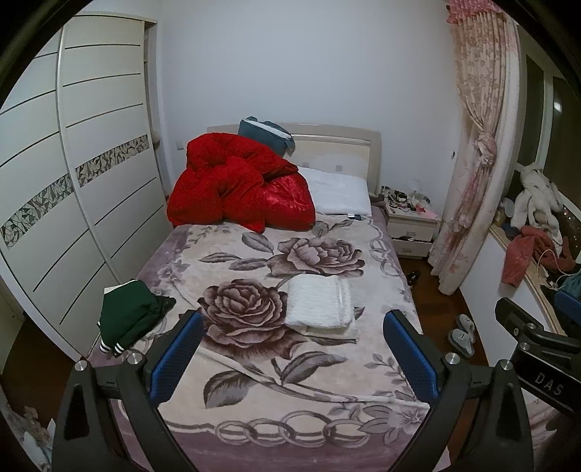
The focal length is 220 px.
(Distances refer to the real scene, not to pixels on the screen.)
[request] how far away is pixel (283, 113) from pixel (387, 390)
[reply] Around 1.88 meters.
[request] how far away is pixel (400, 247) from pixel (312, 83)
[reply] Around 1.55 meters.
[request] how far away is pixel (218, 189) from pixel (112, 276)
[reply] Around 1.13 meters.
[request] Checking: how far is pixel (400, 247) from my camera right now?
[reply] Around 1.82 meters.
[request] Please tell me the depth of pixel (283, 113) as seen from the camera.
[reply] Around 1.56 meters.
[request] Can you tell me whether pixel (218, 189) or pixel (387, 390) is closer to the camera?
[reply] Pixel (387, 390).
[request] Camera-to-pixel (214, 198) range?
[reply] Around 1.33 meters.
